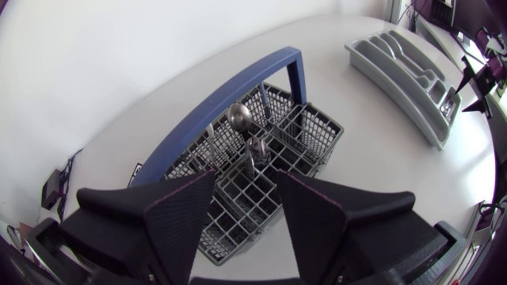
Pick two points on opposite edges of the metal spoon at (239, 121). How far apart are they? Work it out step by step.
Real span ~ 2.7 cm
Edges: (233, 128), (248, 112)
Span in the image = sqrt((248 - 233)**2 + (128 - 112)**2) = 22 px
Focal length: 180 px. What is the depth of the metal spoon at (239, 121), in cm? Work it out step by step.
Distance = focal length * real span / span in the image = 180 * 2.7 / 22 = 22.1 cm
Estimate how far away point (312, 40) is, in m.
0.51
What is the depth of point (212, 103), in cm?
12.9
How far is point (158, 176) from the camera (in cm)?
11.8
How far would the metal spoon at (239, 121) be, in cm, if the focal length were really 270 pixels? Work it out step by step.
Distance = focal length * real span / span in the image = 270 * 2.7 / 22 = 33.1 cm
